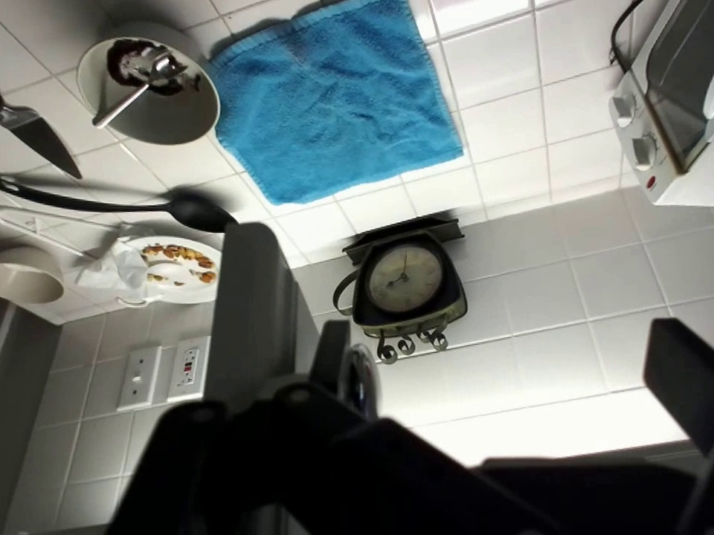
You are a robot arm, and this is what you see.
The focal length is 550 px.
Operator: Please tell me the depth of point <515, 475> as seen from the camera.
A. 0.058 meters
B. 0.143 meters
C. 0.091 meters
Robot: C
Operator: Please tell me the depth of point <513, 170> as seen from the camera.
A. 0.420 meters
B. 1.644 meters
C. 0.831 meters
D. 3.251 meters
Robot: C
Operator: Please tell me the depth of point <260, 199> as seen from the camera.
A. 1.638 meters
B. 0.241 meters
C. 0.865 meters
D. 0.457 meters
Robot: C
